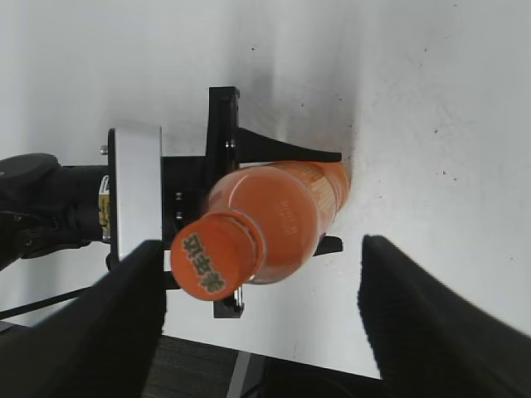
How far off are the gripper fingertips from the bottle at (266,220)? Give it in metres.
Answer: Right now, the bottle at (266,220) is 0.05 m from the gripper tips.
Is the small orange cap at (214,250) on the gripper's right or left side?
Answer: Aligning the TCP with the small orange cap at (214,250) requires a shift to the left.
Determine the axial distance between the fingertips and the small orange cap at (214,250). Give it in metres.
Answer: In the gripper's forward direction, the gap from the tips to the small orange cap at (214,250) measures 0.02 m.
